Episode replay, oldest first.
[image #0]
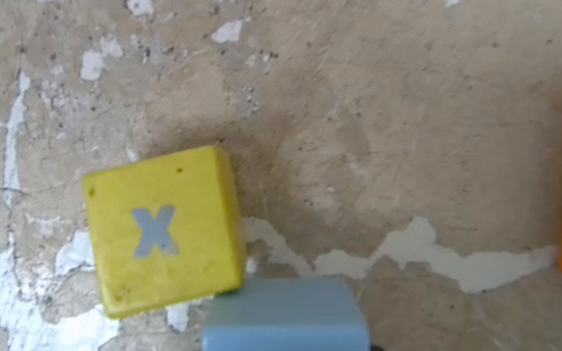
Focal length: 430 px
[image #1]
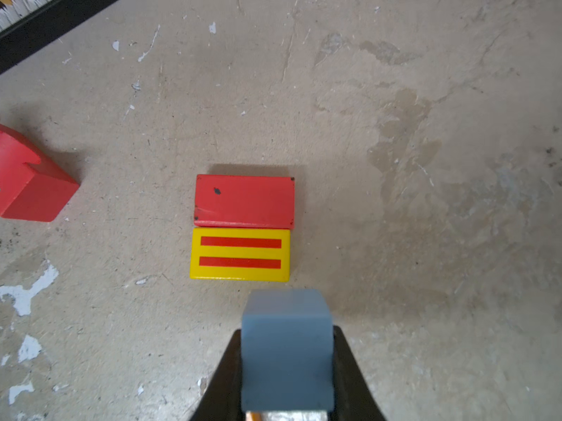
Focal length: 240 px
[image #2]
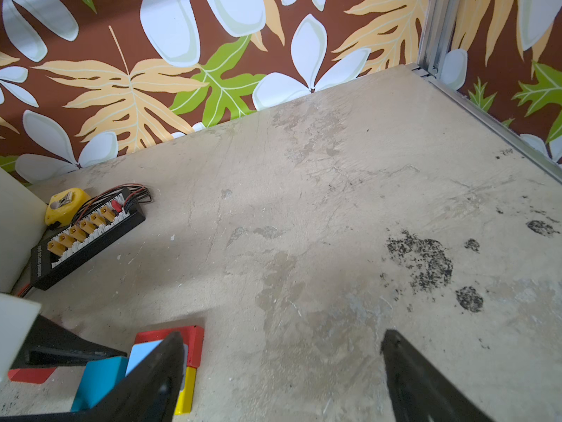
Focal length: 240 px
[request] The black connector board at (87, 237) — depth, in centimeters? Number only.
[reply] 32.1
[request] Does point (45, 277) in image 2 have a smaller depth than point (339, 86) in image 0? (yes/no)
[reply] No.
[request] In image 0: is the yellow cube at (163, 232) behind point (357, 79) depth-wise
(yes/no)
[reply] No.
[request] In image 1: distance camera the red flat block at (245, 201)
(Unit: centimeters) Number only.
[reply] 14.0
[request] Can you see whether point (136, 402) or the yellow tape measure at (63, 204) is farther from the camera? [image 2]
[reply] yellow tape measure at (63, 204)
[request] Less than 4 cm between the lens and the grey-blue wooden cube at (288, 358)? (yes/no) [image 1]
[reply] No.
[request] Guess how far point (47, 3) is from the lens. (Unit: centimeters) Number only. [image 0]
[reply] 11.9
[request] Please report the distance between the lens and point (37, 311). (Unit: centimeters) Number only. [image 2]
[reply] 10.8
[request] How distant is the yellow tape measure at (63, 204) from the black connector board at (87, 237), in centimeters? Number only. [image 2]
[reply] 8.5
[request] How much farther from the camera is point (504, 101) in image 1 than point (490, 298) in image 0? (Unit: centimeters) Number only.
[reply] 3.5
